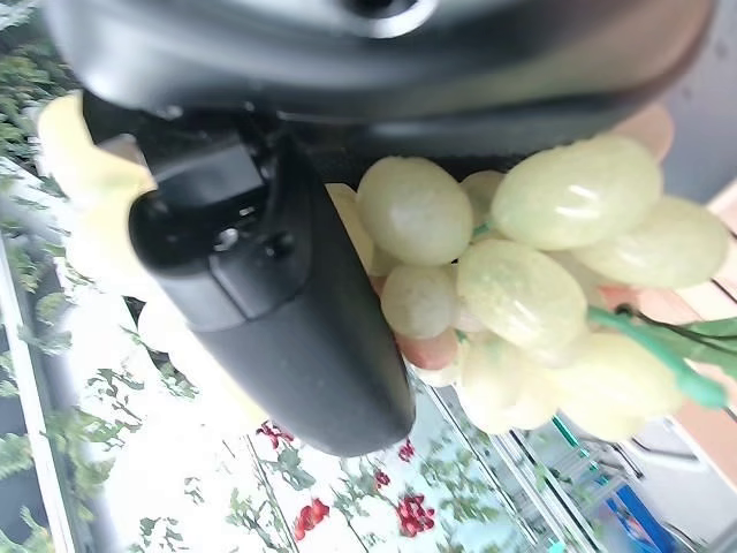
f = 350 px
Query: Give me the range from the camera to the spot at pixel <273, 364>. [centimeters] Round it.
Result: 7 cm.
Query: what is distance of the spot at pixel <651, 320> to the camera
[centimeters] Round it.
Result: 8 cm.
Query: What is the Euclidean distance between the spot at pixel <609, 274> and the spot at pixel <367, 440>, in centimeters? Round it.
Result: 7 cm.
